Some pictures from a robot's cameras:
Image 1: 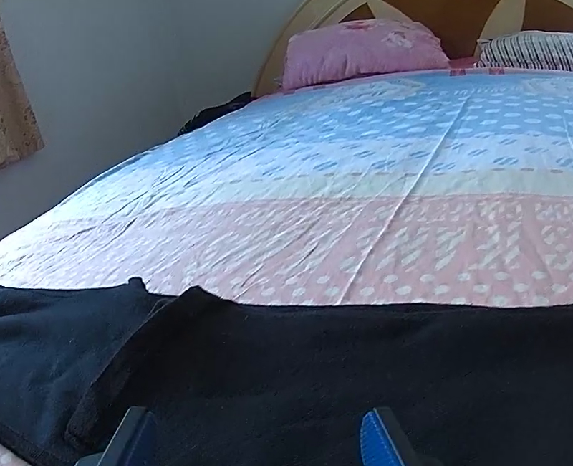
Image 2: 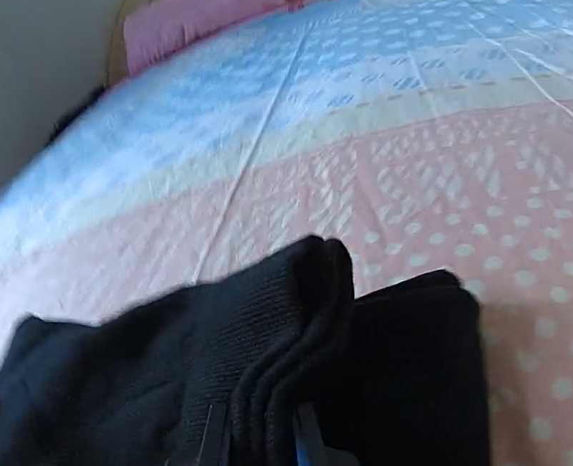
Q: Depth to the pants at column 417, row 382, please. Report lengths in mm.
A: 138mm
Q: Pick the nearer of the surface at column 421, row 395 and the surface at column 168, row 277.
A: The surface at column 421, row 395
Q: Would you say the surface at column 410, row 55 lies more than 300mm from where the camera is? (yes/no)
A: Yes
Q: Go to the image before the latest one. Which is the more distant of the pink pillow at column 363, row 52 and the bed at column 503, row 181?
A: The pink pillow
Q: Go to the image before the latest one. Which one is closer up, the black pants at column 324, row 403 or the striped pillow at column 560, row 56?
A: The black pants
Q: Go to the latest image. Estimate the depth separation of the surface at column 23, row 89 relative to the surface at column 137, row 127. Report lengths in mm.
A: 1180mm
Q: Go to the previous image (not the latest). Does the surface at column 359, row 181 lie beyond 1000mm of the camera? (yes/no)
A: No
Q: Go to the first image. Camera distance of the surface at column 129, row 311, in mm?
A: 298mm
